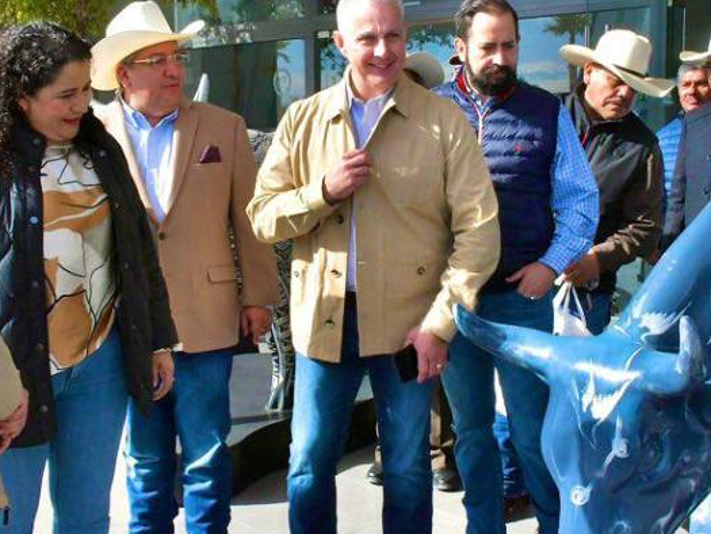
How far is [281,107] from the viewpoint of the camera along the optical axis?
10.5 m

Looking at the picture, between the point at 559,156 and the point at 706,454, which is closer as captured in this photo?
the point at 706,454

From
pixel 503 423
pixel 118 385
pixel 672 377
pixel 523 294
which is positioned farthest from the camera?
pixel 503 423

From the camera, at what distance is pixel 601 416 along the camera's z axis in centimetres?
233

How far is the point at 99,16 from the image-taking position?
27.0 feet

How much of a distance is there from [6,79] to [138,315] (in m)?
0.66

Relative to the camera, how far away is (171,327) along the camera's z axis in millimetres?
2888

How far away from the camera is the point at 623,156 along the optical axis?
3.92m

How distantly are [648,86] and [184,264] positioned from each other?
6.48ft

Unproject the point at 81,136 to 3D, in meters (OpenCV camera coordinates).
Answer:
(-0.70, -0.33, 2.69)

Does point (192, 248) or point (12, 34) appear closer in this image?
point (12, 34)

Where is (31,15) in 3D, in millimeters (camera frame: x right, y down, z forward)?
(-2412, -1878, 7870)

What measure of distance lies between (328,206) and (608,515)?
3.61 ft

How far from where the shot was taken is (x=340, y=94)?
9.85ft

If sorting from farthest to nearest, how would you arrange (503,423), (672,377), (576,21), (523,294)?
(576,21), (503,423), (523,294), (672,377)

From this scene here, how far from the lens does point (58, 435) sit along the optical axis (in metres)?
2.64

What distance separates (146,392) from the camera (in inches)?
108

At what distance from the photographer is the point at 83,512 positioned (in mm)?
2681

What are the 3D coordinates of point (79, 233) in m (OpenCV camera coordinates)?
(-0.68, -0.08, 2.62)

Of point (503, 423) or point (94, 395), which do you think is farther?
point (503, 423)

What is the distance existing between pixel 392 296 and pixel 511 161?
2.27 ft

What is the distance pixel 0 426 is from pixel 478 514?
173cm

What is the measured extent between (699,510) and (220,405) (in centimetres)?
152
